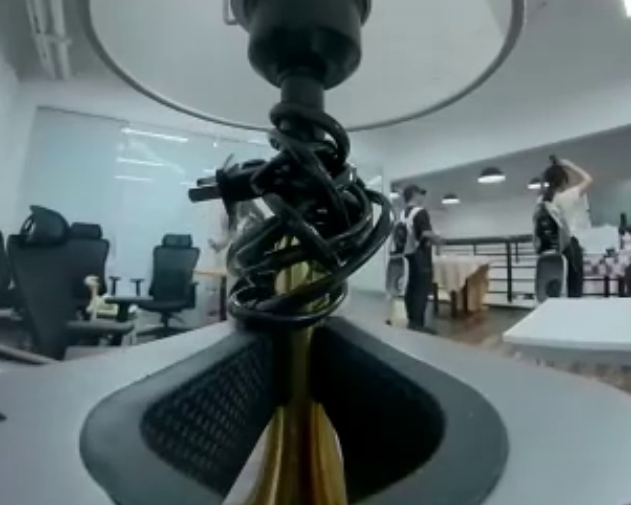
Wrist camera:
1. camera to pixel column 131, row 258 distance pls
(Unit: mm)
~3376 mm
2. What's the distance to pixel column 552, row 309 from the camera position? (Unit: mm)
~1115 mm
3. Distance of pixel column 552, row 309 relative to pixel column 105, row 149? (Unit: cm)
~407.8 cm
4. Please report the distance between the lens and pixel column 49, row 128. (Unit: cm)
~269.4 cm
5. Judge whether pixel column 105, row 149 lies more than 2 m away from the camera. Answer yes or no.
yes
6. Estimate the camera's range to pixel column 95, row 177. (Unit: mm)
~3067 mm
